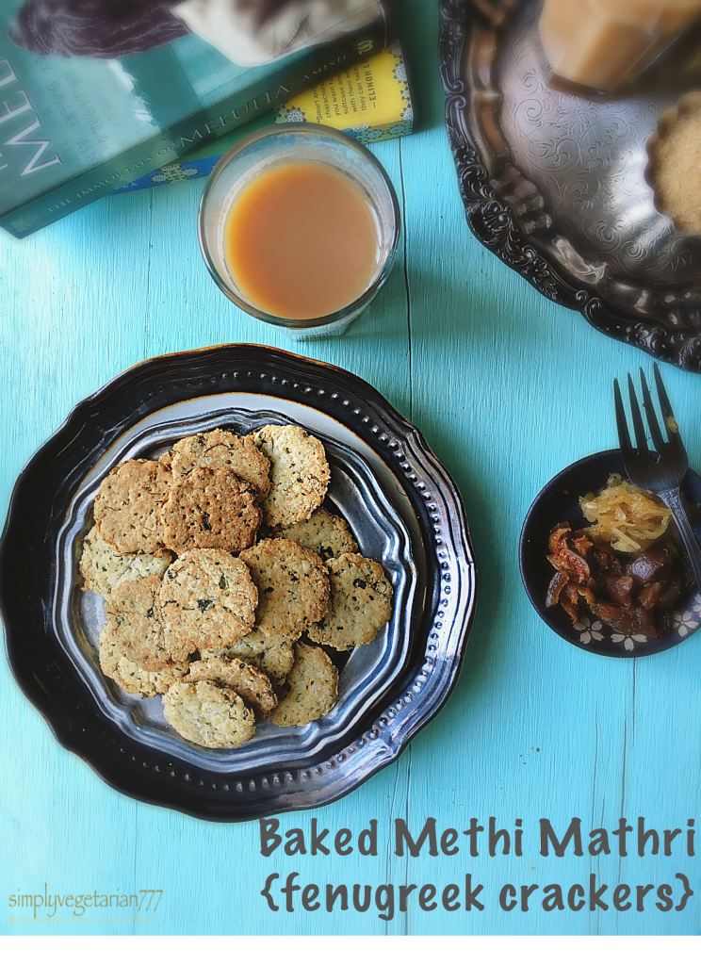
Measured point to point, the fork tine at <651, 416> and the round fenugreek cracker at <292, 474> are 7 inches apart.
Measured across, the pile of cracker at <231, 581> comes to 6 inches.
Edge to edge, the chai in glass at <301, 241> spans 3 inches.
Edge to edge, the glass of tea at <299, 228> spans 4 inches.
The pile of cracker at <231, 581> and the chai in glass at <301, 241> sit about 6 inches from each other.
